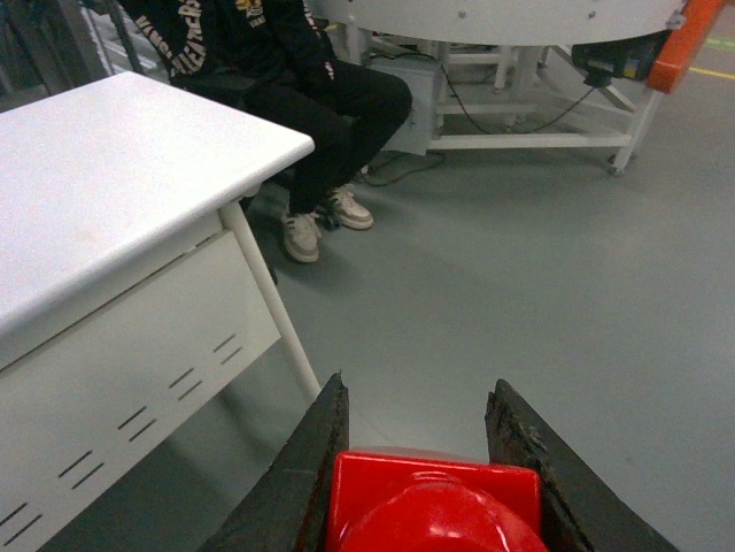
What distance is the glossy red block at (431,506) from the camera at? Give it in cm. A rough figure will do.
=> 6cm
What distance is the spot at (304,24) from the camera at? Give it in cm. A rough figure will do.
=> 138cm
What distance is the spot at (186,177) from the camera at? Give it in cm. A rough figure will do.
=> 59cm
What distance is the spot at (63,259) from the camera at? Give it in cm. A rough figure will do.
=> 48cm
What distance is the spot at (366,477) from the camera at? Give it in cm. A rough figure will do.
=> 7cm
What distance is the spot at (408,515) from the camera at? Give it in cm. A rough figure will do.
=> 6cm
